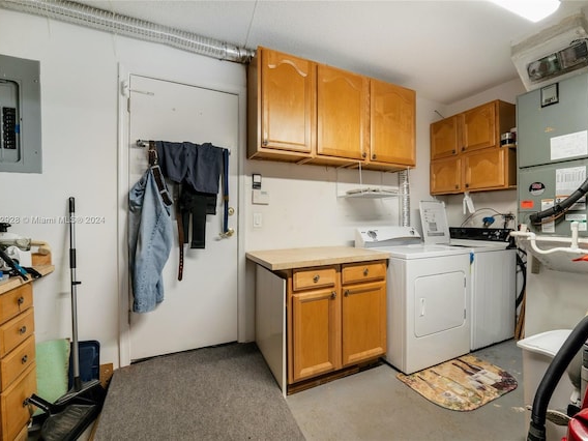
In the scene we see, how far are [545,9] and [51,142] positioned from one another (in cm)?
315

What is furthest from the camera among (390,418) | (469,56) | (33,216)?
(469,56)

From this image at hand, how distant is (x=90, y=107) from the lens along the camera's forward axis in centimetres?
199

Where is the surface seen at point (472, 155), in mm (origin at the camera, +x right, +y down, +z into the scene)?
(1857, -671, 2759)

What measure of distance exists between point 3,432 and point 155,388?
0.68 m

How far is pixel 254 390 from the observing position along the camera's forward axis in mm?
1792

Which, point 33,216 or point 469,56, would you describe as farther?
point 469,56

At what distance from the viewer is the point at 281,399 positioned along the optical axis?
1.71 m

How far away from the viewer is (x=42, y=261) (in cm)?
184

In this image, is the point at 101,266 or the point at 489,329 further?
the point at 489,329

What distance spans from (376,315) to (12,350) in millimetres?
2167

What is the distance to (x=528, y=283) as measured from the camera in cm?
197

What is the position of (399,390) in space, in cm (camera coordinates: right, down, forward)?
(72, 117, 184)

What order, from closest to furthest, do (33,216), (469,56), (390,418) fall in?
1. (390,418)
2. (33,216)
3. (469,56)

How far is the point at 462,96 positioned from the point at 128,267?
3859 millimetres

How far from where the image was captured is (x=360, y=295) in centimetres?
202

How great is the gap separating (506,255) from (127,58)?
363cm

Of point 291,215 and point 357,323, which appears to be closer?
point 357,323

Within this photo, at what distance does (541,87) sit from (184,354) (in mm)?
3220

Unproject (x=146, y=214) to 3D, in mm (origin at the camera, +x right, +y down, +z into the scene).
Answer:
(-1038, -40, 1961)

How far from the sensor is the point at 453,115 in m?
3.02

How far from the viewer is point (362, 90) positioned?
2.41 m

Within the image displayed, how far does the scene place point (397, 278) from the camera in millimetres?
2086
